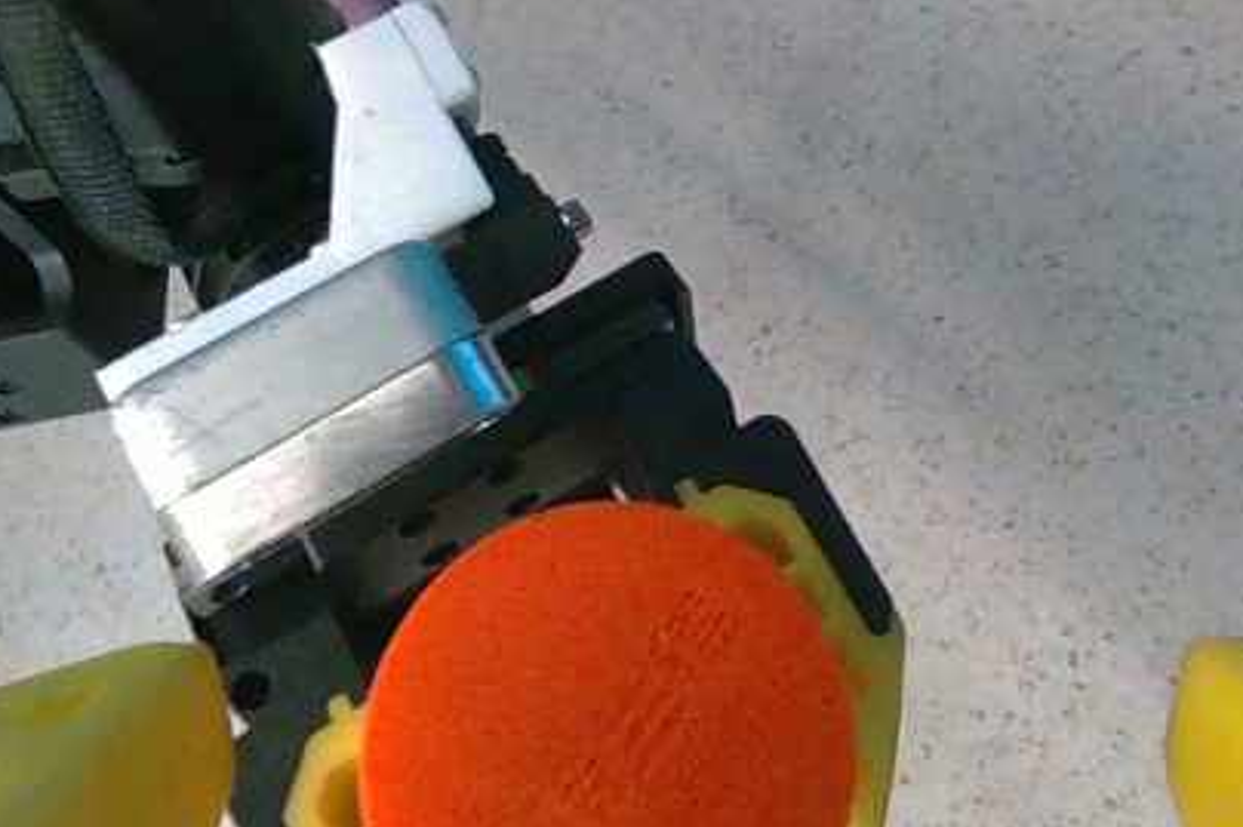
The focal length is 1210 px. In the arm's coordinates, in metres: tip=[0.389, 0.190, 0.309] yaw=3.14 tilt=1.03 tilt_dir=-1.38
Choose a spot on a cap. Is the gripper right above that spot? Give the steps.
Cap: at (616, 736)
Going straight down, the gripper lands at: (788, 754)
Offset right in the image ~ -0.016 m
Offset up in the image ~ 0.002 m
Image right, in the arm's axes = (cos(yaw), sin(yaw)) = (cos(3.14), sin(3.14)) = (-1.000, 0.002)
Image up, in the arm's axes = (-sin(yaw), cos(yaw)) = (-0.002, -1.000)
Move = offset right * image right + offset up * image up = -0.016 * (-1.000, 0.002) + 0.002 * (-0.002, -1.000) = (0.016, -0.002) m
Target = tip + move = (0.389, 0.190) + (0.016, -0.002) = (0.405, 0.188) m
Distance to move = sqrt(0.016**2 + (-0.002)**2) = 0.016 m
Lined up (within 0.02 m)? 0.016 < 0.02, so yes
